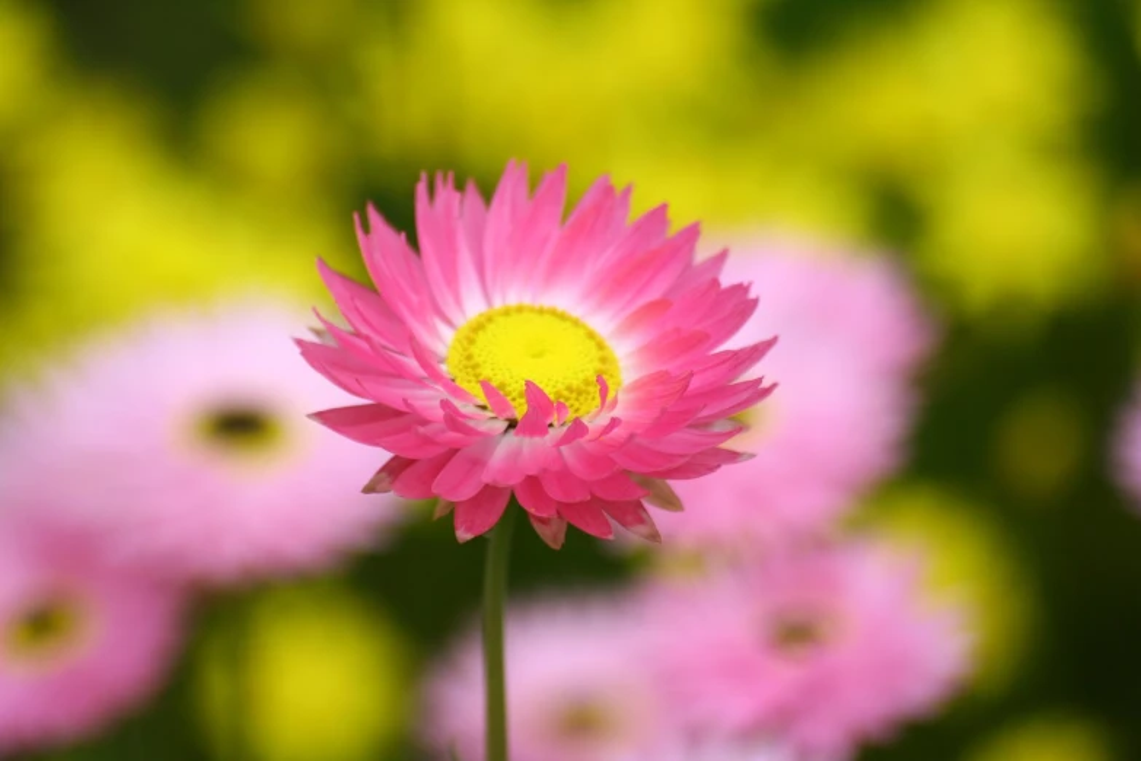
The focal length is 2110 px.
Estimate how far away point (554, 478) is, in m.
0.17
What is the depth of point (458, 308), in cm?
19.1
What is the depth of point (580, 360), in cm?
18.6
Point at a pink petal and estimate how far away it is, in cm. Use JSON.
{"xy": [439, 244], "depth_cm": 18.5}
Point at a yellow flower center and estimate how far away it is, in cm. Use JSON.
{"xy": [534, 356], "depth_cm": 18.5}
